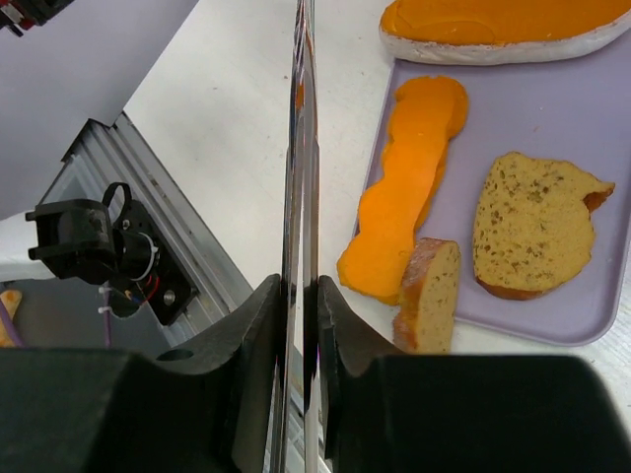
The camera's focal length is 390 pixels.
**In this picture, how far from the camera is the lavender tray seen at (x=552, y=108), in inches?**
~13.1 inches.

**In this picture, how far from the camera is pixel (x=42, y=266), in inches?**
~16.0 inches.

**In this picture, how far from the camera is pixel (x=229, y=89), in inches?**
~20.9 inches.

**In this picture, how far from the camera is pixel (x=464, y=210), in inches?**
~13.9 inches.

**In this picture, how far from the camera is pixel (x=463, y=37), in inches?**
~13.1 inches.

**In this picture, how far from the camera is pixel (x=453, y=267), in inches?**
~12.0 inches.

